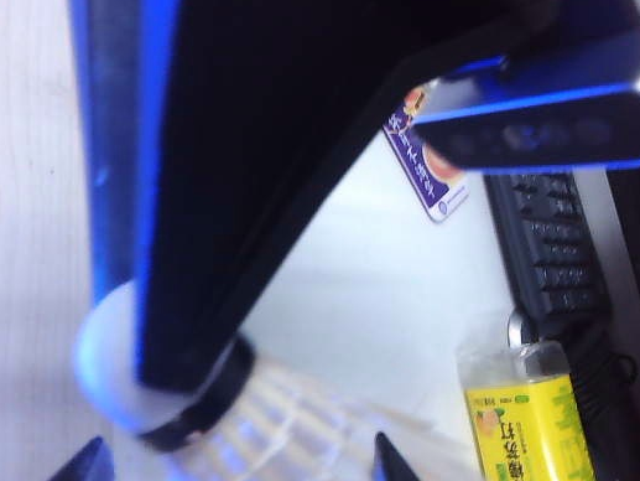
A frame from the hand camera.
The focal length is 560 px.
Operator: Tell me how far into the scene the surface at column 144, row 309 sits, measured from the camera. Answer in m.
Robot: 0.083
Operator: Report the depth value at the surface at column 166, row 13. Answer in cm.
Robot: 7.4
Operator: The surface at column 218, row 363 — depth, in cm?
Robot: 9.2
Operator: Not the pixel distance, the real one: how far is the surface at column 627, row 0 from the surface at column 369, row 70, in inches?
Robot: 2.9
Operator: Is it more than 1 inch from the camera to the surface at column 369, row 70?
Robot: yes
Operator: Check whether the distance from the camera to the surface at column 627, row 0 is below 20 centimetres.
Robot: yes
